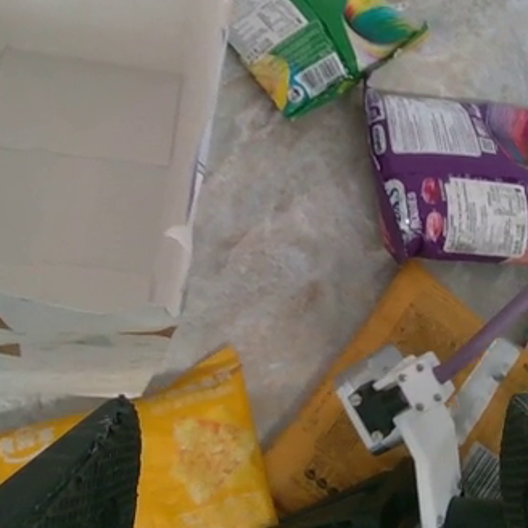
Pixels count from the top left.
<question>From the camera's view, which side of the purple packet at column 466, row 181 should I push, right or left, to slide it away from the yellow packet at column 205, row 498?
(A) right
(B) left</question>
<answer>B</answer>
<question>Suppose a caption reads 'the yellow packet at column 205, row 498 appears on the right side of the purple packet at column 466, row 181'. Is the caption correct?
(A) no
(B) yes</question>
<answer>A</answer>
